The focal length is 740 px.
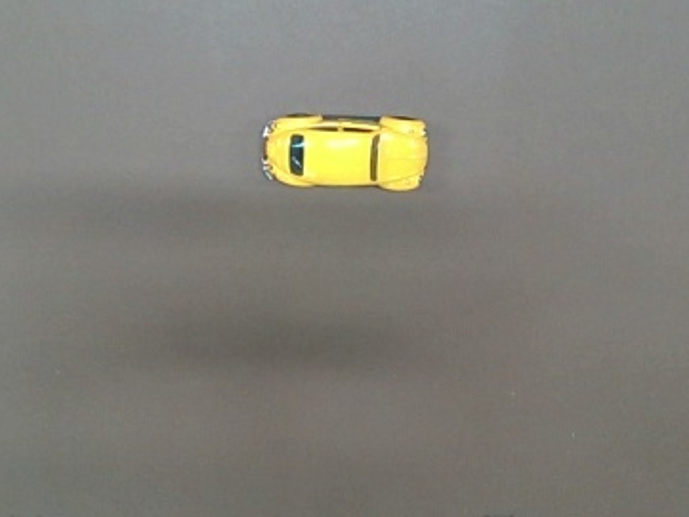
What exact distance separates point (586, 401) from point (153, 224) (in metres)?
0.347

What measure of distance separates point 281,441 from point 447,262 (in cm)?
18.5

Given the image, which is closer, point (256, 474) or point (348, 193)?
point (348, 193)

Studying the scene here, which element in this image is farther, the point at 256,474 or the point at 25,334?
the point at 256,474

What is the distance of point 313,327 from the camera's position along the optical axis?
0.537m

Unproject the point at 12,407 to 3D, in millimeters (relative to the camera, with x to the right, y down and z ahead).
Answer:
(-247, 111, 539)

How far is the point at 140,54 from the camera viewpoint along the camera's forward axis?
1.559 feet

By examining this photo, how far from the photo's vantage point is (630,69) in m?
0.499

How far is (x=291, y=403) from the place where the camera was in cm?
55.3

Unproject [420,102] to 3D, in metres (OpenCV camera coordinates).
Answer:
(0.051, -0.105, 0.497)

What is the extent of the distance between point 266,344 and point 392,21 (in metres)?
0.241

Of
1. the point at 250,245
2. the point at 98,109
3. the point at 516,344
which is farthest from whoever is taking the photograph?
the point at 516,344

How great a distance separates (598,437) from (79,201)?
1.390 ft

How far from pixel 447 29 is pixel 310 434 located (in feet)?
1.008

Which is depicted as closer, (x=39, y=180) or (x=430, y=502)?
(x=39, y=180)

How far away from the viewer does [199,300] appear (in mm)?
525

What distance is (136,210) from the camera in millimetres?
504

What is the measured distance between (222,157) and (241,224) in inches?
1.89

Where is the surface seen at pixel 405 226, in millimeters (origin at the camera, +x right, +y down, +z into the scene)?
(42, -23, 520)

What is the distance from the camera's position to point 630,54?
0.497 metres

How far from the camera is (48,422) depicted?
1.787 ft

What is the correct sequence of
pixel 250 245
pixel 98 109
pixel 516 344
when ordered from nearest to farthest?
1. pixel 98 109
2. pixel 250 245
3. pixel 516 344

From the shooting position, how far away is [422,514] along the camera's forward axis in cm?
58.8
